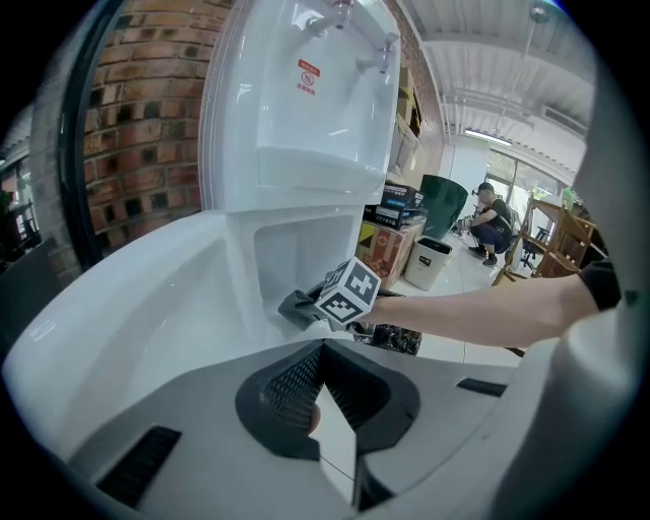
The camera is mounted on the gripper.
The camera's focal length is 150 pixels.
Input: Depth estimate for point (x=244, y=245), please.
Output: ~156 mm.
Input: Depth estimate for point (x=370, y=177), please.
Output: ~207 mm.
Input: Depth estimate for point (x=246, y=255), please.
Output: ~164 mm.
Input: Depth estimate for point (x=348, y=217), please.
Output: ~335 mm.
Input: Depth estimate for point (x=365, y=153), please.
Output: ~247 mm.
Input: Depth estimate for point (x=287, y=265), please.
Output: ~432 mm.
Input: camera to point (x=217, y=160) distance pls
Output: ~104 mm.
